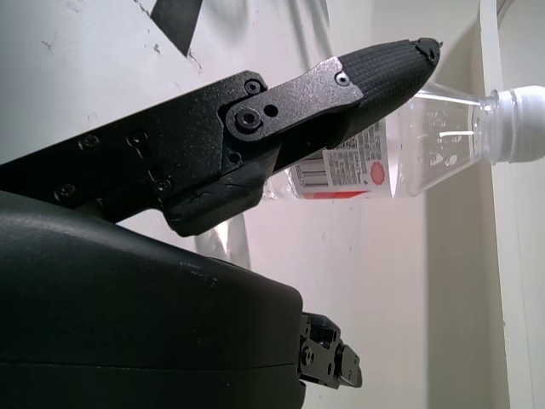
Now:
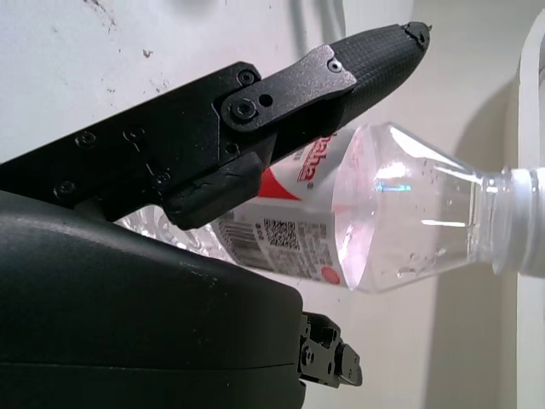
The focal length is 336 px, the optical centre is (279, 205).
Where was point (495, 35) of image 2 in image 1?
out of view
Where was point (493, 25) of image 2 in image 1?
out of view
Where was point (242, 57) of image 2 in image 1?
[268, 68]
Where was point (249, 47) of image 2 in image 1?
[271, 57]
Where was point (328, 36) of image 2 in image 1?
[317, 27]
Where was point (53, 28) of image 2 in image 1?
[175, 86]
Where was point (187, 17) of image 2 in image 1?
[234, 48]
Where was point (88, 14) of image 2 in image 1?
[189, 69]
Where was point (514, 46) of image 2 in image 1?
out of view
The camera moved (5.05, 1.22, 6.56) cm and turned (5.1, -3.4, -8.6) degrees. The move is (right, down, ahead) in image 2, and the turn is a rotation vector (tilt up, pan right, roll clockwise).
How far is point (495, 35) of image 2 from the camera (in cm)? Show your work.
Match in image 1: out of view, so can't triangulate
Depth ≈ 89.9 cm
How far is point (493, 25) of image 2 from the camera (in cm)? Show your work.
Match in image 1: out of view, so can't triangulate
Depth ≈ 90.3 cm
